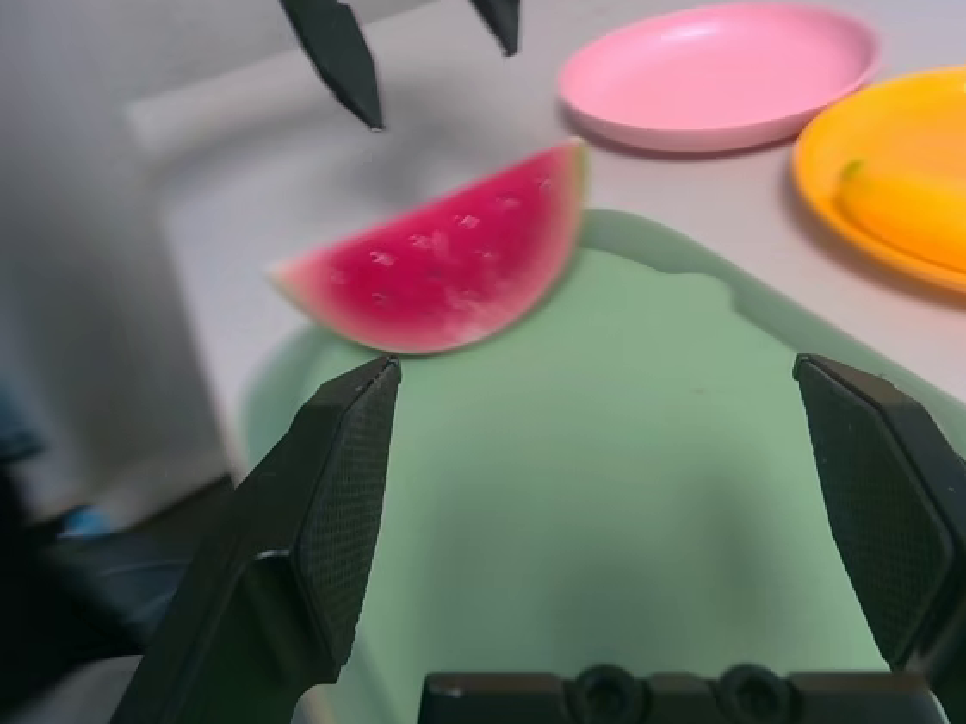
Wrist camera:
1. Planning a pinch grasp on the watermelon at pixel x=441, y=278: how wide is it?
The estimated width of the watermelon at pixel x=441, y=278 is 6.1 cm.
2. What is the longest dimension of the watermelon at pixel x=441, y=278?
Physically, the watermelon at pixel x=441, y=278 is about 11.7 cm in length.
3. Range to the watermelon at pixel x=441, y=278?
The watermelon at pixel x=441, y=278 is at a depth of 28.6 cm.
